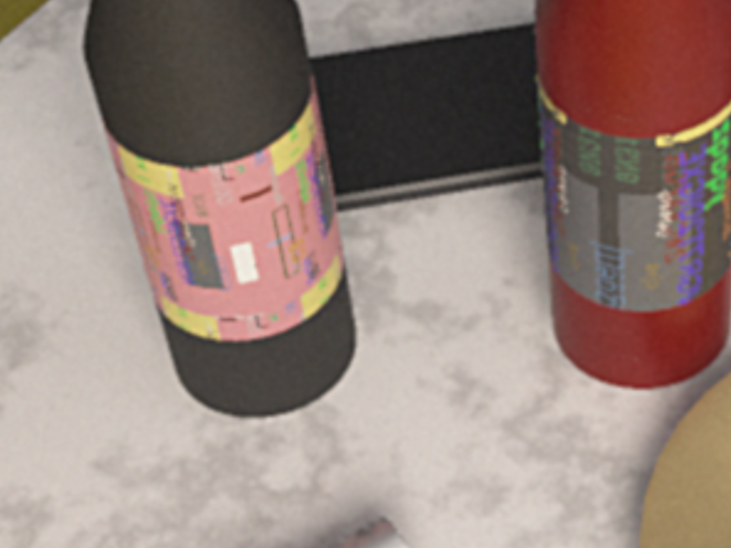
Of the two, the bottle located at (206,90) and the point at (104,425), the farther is the point at (104,425).
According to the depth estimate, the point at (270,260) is 58.0 centimeters from the camera.
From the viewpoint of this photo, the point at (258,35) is 52.8 centimeters away.
